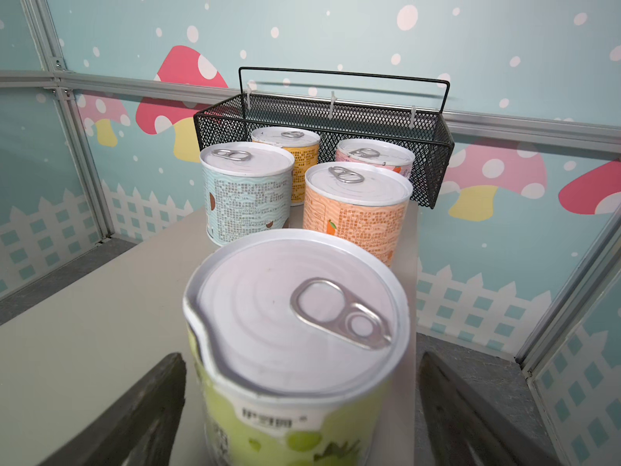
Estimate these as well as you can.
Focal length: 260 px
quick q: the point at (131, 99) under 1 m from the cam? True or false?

True

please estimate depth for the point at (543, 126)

0.393 m

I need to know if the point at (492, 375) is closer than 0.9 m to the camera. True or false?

True

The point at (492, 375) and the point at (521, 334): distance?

0.119 m

